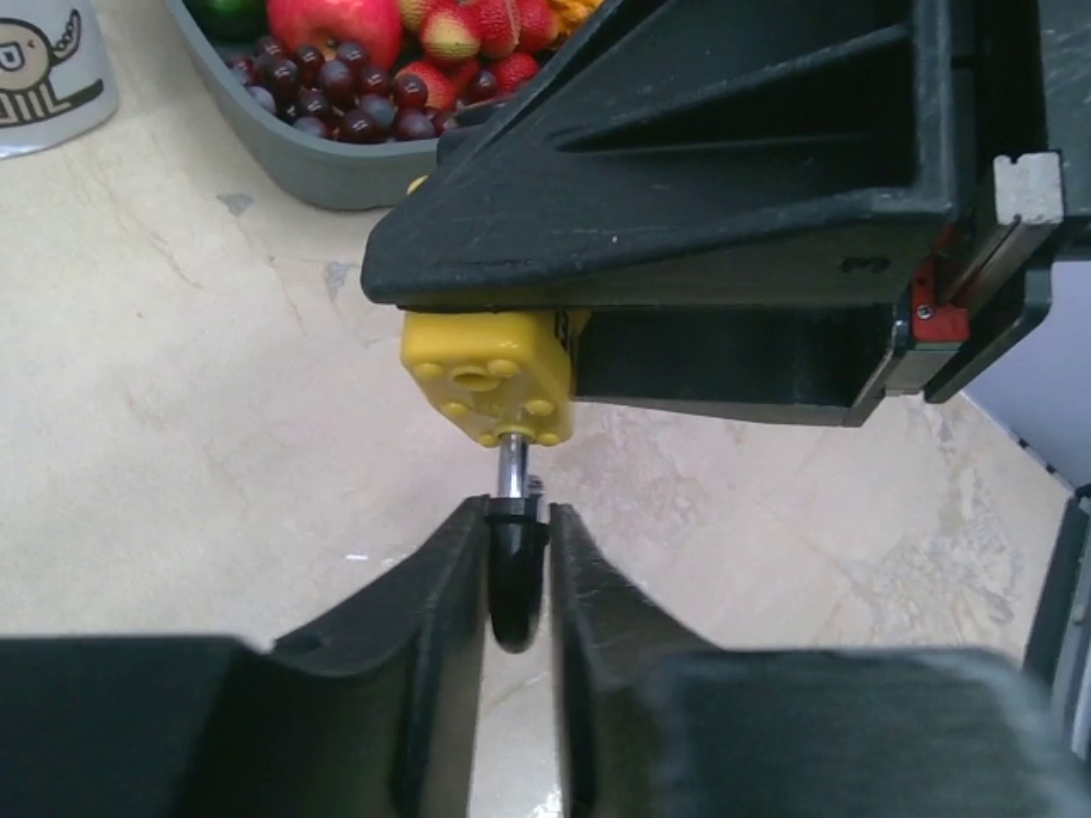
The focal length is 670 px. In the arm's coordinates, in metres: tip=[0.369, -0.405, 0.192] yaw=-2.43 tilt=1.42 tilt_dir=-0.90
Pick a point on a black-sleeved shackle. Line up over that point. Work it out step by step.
Black-sleeved shackle: pixel (512, 573)
Spot straight below the gripper: (519, 524)
Offset right in the picture ≈ -0.007 m
Offset up in the picture ≈ -0.020 m
Picture right, in the arm's axes = (cos(yaw), sin(yaw)) = (cos(-2.43), sin(-2.43)) = (-0.757, -0.653)
Picture up, in the arm's axes = (-sin(yaw), cos(yaw)) = (0.653, -0.757)
Move = offset right · picture right + offset up · picture up = -0.007 · (-0.757, -0.653) + (-0.020) · (0.653, -0.757) = (-0.008, 0.020) m
Goal = tip + move = (0.369, -0.405) + (-0.008, 0.020) = (0.361, -0.385) m
Length of the move = √((-0.008)² + 0.020²) = 0.022 m
Lined up before moving (within 0.02 m)? 0.022 ≥ 0.02, so no
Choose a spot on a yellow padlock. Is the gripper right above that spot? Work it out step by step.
Yellow padlock: pixel (488, 379)
Spot straight below the gripper: (519, 524)
Offset right in the picture ≈ -0.018 m
Offset up in the picture ≈ 0.005 m
Picture right, in the arm's axes = (cos(yaw), sin(yaw)) = (cos(-2.43), sin(-2.43)) = (-0.757, -0.653)
Picture up, in the arm's axes = (-sin(yaw), cos(yaw)) = (0.653, -0.757)
Move = offset right · picture right + offset up · picture up = -0.018 · (-0.757, -0.653) + 0.005 · (0.653, -0.757) = (0.017, 0.008) m
Goal = tip + move = (0.369, -0.405) + (0.017, 0.008) = (0.386, -0.397) m
Length of the move = √(0.017² + 0.008²) = 0.019 m
Lined up (within 0.02 m)? 0.019 < 0.02, so yes
